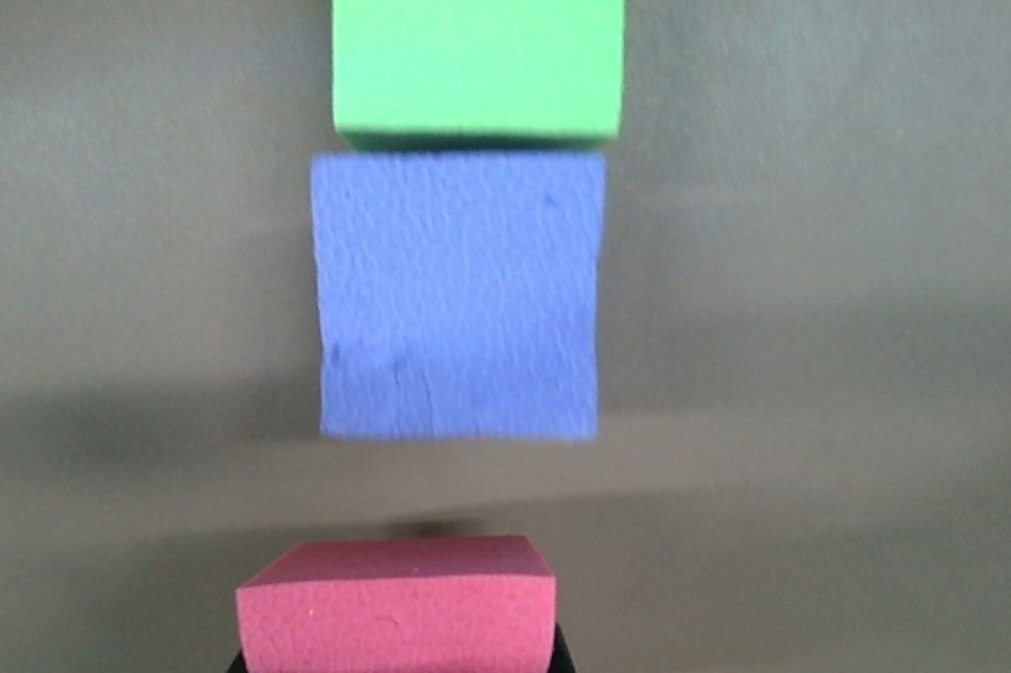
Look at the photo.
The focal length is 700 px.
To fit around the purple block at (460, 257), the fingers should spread 5.7 centimetres.
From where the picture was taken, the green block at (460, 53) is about 13.6 centimetres away.
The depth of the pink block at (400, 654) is 12.5 centimetres.
